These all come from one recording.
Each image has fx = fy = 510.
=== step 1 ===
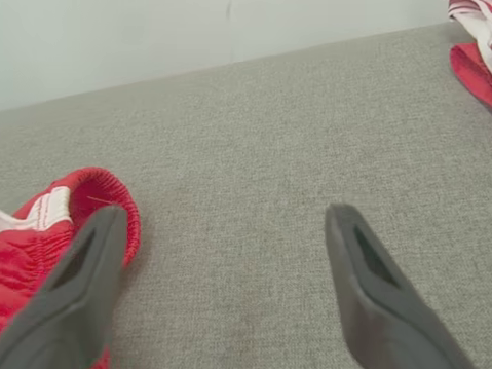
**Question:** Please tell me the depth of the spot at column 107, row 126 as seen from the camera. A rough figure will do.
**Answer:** around 14 inches

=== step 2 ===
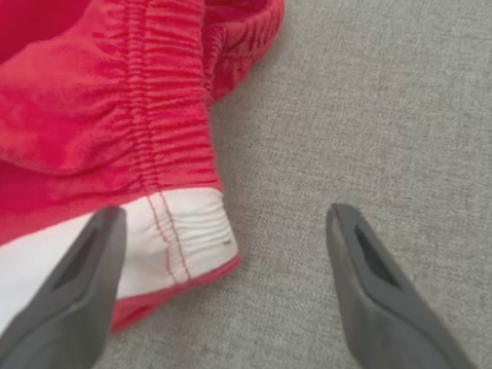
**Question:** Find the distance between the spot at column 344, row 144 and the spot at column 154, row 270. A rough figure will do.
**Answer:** around 3 inches

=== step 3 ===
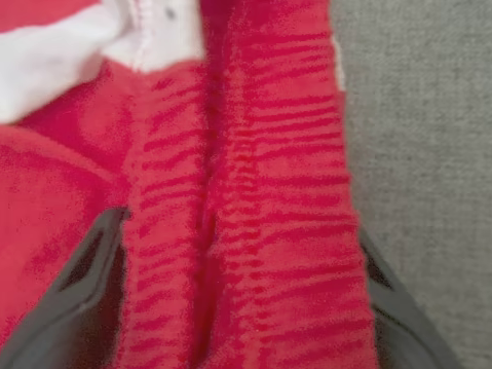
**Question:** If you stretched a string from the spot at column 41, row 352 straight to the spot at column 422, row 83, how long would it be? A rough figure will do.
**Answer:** around 3 inches

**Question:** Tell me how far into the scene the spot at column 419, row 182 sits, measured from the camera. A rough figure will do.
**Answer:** around 3 inches

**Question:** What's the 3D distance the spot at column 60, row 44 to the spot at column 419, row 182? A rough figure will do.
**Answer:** around 3 inches

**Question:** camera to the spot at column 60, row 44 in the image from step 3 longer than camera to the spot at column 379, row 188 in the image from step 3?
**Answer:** yes

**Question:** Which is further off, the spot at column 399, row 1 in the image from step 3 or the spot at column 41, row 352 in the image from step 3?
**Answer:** the spot at column 399, row 1 in the image from step 3

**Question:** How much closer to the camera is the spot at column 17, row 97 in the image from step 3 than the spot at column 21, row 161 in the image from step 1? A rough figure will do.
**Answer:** 8 inches

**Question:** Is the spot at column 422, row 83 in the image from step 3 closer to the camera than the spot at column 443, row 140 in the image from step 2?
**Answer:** yes

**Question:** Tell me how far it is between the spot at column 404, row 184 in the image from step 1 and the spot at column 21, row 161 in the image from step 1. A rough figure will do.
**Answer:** around 10 inches

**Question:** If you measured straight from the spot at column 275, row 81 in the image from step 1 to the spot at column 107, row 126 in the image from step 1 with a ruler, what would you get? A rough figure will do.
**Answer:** around 5 inches

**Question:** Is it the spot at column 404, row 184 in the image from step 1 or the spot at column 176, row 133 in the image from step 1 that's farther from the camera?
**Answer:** the spot at column 176, row 133 in the image from step 1

